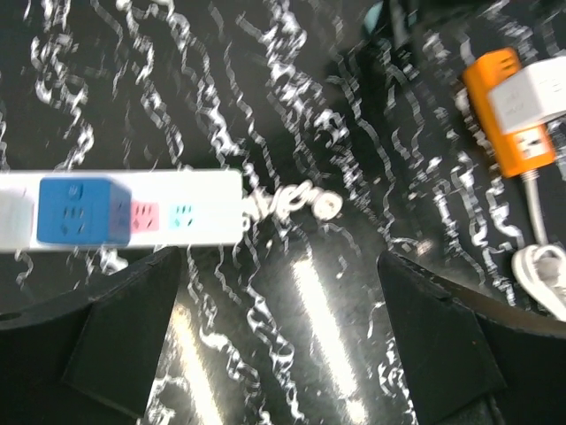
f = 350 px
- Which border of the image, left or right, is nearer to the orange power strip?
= right
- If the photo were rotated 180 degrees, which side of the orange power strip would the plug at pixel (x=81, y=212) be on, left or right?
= right
